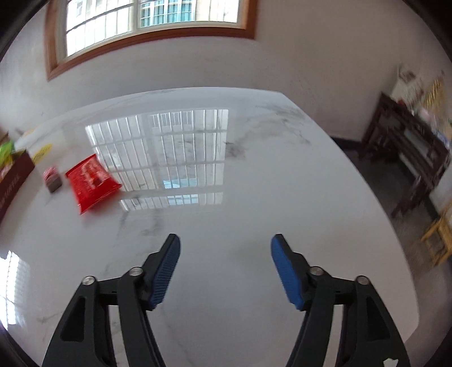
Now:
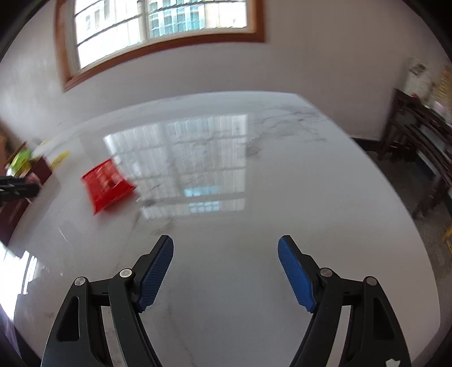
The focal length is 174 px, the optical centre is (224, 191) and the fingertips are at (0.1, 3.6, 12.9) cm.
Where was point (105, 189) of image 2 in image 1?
[91, 187]
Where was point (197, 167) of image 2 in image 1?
[178, 159]
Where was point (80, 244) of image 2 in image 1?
[67, 245]
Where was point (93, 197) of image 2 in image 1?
[78, 195]
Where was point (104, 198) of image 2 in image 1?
[90, 196]
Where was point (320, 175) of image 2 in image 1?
[303, 178]
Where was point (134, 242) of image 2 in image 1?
[122, 241]
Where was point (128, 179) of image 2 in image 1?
[111, 174]
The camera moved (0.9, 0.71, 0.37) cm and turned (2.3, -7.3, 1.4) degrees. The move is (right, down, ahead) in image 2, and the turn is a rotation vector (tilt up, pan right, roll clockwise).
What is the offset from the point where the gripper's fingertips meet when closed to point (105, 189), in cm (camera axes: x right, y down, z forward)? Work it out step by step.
Match in image 1: (91, 187)
Lens distortion: too large to triangulate
Depth by eye ≈ 17.7 cm
Right of the camera ≈ -14.6 cm
Down from the camera ≈ -0.2 cm
From the fingertips = (right, down, depth) - fingertips = (-14.6, -0.2, 17.7) - (0.1, 3.6, 12.9) = (-14.7, -3.8, 4.8) cm
Between the fingers? no
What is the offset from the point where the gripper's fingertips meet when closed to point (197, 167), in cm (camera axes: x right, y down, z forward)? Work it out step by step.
Match in image 1: (178, 159)
Lens distortion: small
With the camera's turn undone = (178, 159) rotated by (-2.3, 7.3, -1.4) degrees = (201, 168)
Parallax in x = 201 - 197 = 4 px, too small to triangulate
Depth by eye ≈ 21.7 cm
Right of the camera ≈ -3.5 cm
Down from the camera ≈ -3.1 cm
From the fingertips = (right, down, depth) - fingertips = (-3.5, -3.1, 21.7) - (0.1, 3.6, 12.9) = (-3.6, -6.7, 8.8) cm
Between the fingers? no
